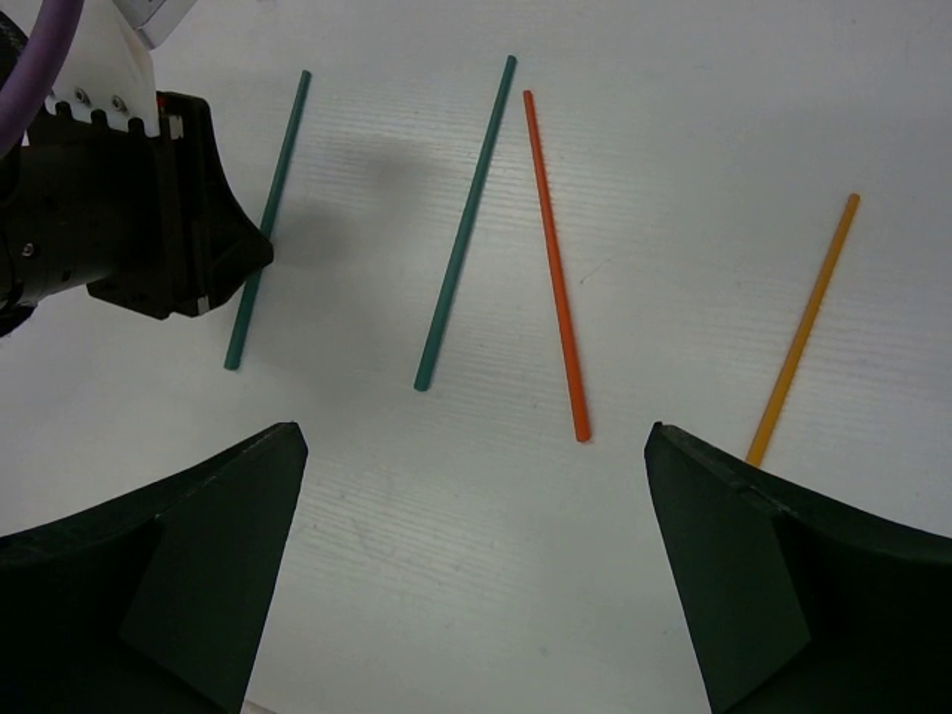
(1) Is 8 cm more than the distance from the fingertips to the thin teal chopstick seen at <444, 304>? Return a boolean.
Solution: false
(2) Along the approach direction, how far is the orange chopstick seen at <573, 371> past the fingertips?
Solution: 4.3 in forward.
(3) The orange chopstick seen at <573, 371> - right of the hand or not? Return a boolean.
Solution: true
